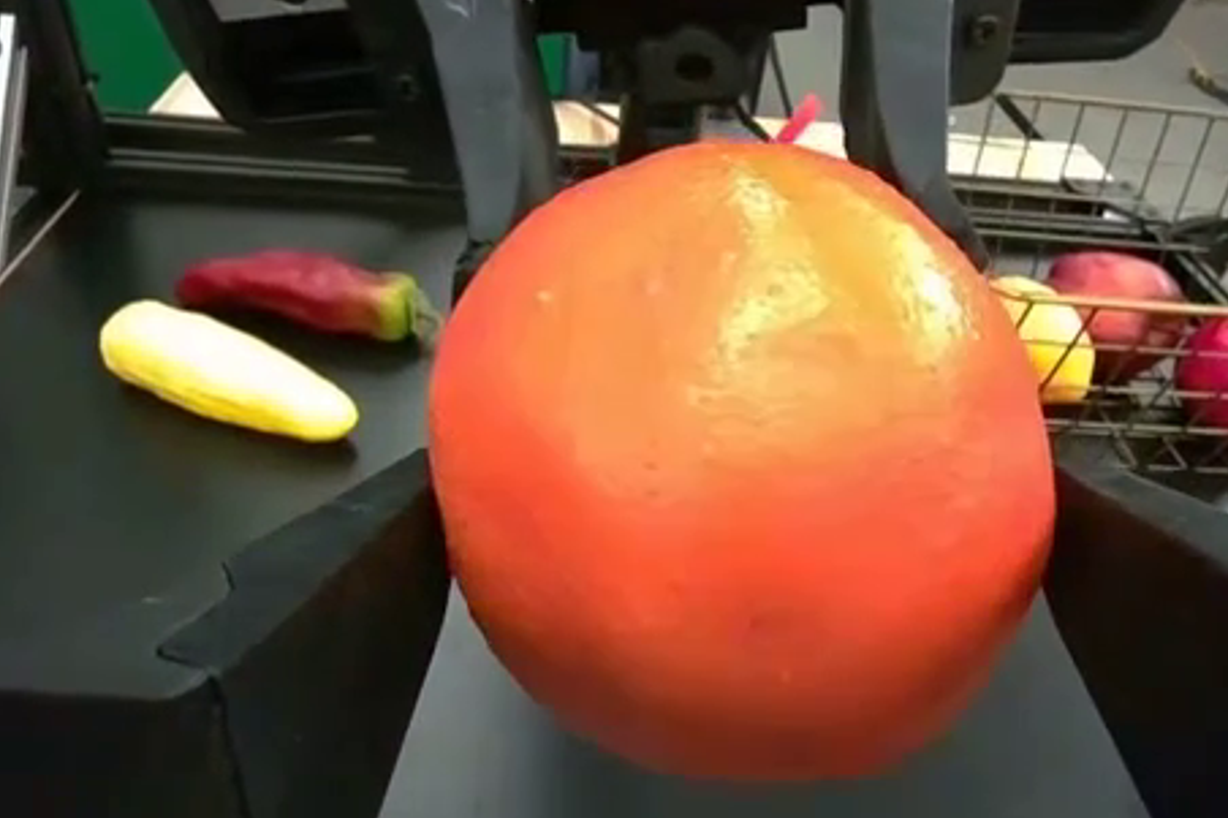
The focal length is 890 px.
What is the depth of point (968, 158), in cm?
71.5
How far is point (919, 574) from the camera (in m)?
0.079
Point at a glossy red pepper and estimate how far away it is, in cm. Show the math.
Pixel: (308, 286)
Edges: (188, 269), (432, 311)
Size in the image = √((432 − 188)² + (311 − 269)²) = 248 px
Actual size ≈ 12.6 cm
Depth = focal length × actual size ÷ size in the image = 890 × 12.6 ÷ 248 = 45.2 cm
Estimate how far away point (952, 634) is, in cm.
8.2
